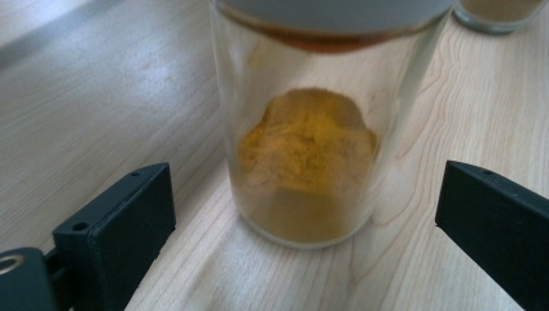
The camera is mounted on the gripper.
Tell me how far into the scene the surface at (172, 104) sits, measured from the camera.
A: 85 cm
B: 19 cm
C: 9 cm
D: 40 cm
B: 19 cm
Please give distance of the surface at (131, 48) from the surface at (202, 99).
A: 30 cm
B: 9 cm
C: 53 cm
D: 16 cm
B: 9 cm
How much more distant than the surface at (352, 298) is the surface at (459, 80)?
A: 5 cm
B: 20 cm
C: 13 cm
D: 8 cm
D: 8 cm
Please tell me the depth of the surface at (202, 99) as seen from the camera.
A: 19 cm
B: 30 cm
A: 19 cm
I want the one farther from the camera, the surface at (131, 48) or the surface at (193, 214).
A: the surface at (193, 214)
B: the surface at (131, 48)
B: the surface at (131, 48)
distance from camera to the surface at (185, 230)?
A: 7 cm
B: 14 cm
B: 14 cm
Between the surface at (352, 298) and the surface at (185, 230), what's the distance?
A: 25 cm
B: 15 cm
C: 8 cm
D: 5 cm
C: 8 cm
